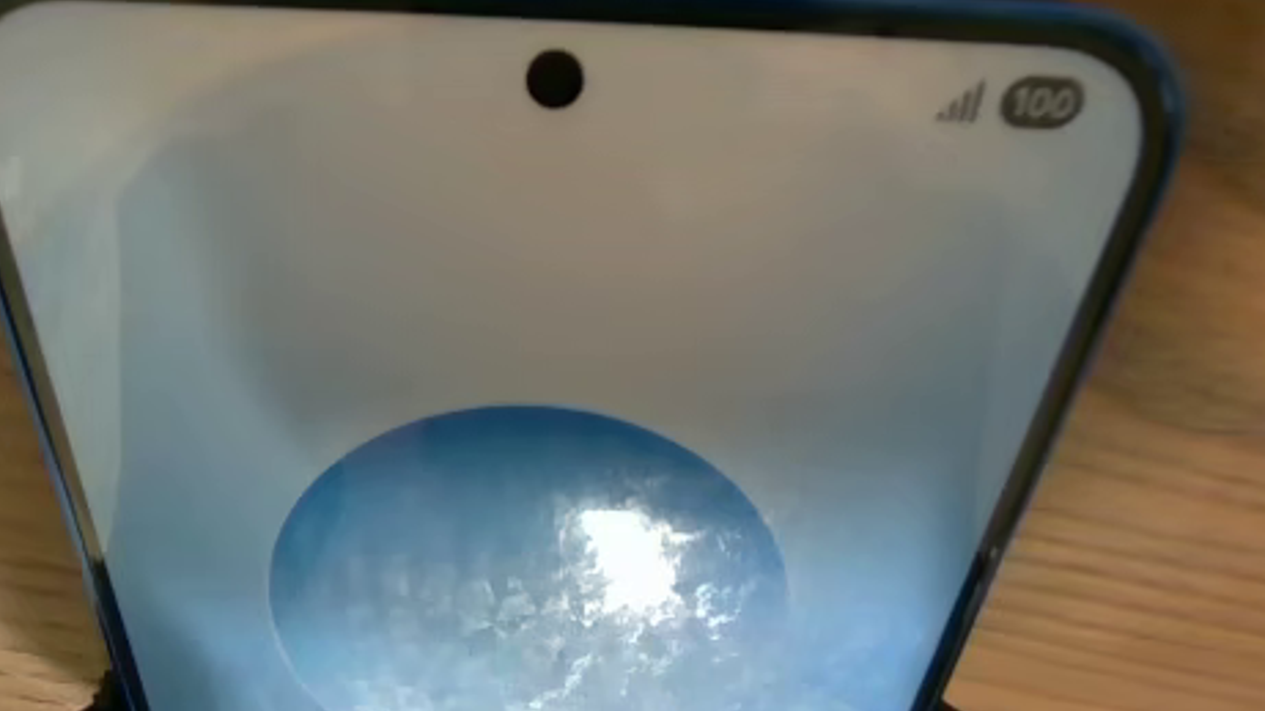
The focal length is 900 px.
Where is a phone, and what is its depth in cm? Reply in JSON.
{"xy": [555, 292], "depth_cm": 6.0}
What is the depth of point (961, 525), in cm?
7.1
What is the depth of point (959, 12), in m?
0.060
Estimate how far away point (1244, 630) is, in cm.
10.3
